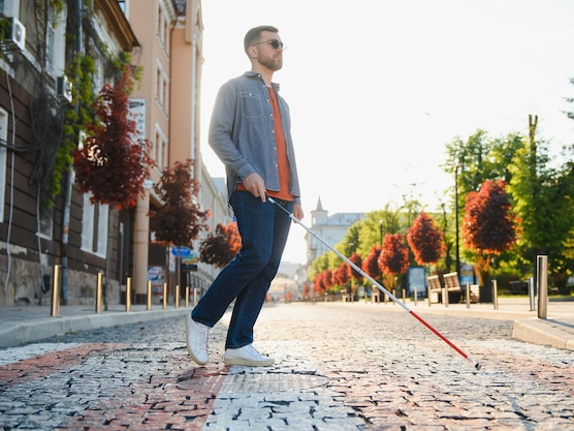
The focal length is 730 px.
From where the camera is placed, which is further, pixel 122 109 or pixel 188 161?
pixel 188 161

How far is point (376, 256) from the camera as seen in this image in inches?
2299

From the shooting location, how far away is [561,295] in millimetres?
40900

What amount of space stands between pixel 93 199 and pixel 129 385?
12.3m

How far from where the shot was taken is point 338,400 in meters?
3.13

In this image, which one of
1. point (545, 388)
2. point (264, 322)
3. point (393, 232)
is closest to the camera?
point (545, 388)

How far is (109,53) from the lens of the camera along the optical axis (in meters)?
23.0

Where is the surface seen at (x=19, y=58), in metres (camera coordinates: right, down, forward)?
(-5.48, -3.21, 14.88)

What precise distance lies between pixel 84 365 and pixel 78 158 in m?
11.3

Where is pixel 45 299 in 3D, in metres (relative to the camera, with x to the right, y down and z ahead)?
(-5.39, 1.87, 16.27)

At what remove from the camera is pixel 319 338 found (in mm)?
7904

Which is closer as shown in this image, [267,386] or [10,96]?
[267,386]

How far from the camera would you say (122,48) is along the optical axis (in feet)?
86.5

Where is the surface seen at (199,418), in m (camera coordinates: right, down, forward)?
(-0.32, 0.75, 2.71)

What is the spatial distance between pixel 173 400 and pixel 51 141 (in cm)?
1410

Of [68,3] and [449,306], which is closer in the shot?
[68,3]

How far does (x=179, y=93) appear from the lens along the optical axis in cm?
4206

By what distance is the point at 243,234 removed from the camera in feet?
14.9

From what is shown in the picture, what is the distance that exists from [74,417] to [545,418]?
70.4 inches

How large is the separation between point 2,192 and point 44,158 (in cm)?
206

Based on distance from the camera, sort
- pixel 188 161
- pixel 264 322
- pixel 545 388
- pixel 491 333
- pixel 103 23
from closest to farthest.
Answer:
pixel 545 388, pixel 491 333, pixel 264 322, pixel 103 23, pixel 188 161

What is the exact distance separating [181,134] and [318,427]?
38999 mm

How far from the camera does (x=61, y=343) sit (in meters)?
6.71
